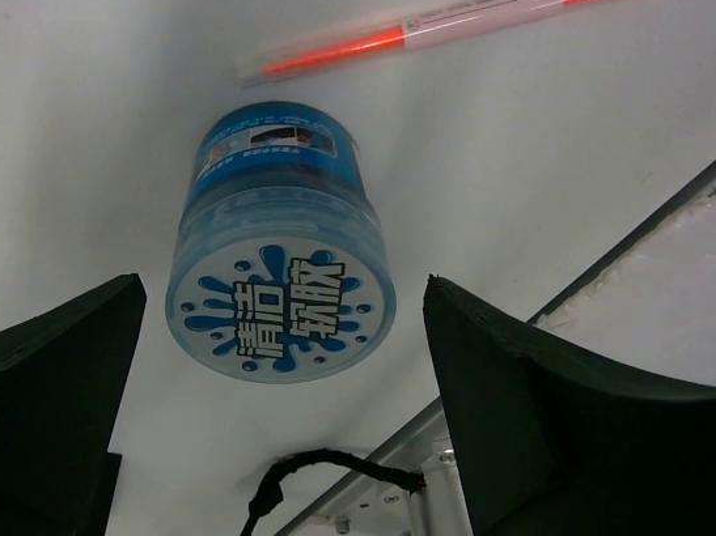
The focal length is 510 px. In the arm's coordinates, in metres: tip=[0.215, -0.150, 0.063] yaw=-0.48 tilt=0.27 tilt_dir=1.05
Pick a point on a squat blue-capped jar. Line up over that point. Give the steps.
Squat blue-capped jar: pixel (280, 297)
Where the gripper would land: (278, 286)
Offset right in the picture ~ 0.000 m
Offset up in the picture ~ 0.006 m (measured in the arm's xy plane; from this camera angle, the point appears below the landing spot)
Picture right, in the arm's axes = (cos(yaw), sin(yaw)) = (cos(-0.48), sin(-0.48)) = (0.887, -0.462)
Picture up, in the arm's axes = (-sin(yaw), cos(yaw)) = (0.462, 0.887)
Move = offset right * picture right + offset up * picture up = 0.000 * (0.887, -0.462) + 0.006 * (0.462, 0.887) = (0.003, 0.005) m
Goal = tip + move = (0.215, -0.150) + (0.003, 0.005) = (0.218, -0.145) m
Distance to move = sqrt(0.003**2 + 0.005**2) = 0.006 m
Lined up to begin with (within 0.02 m)? 0.006 < 0.02, so yes
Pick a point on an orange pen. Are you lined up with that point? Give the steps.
Orange pen: pixel (475, 16)
Where the gripper would land: (278, 286)
Offset right in the picture ~ 0.063 m
Offset up in the picture ~ 0.062 m
Picture right, in the arm's axes = (cos(yaw), sin(yaw)) = (cos(-0.48), sin(-0.48)) = (0.887, -0.462)
Picture up, in the arm's axes = (-sin(yaw), cos(yaw)) = (0.462, 0.887)
Move = offset right * picture right + offset up * picture up = 0.063 * (0.887, -0.462) + 0.062 * (0.462, 0.887) = (0.085, 0.026) m
Goal = tip + move = (0.215, -0.150) + (0.085, 0.026) = (0.300, -0.124) m
Distance to move = sqrt(0.085**2 + 0.026**2) = 0.089 m
Lined up (within 0.02 m)? 0.089 >= 0.02, so no
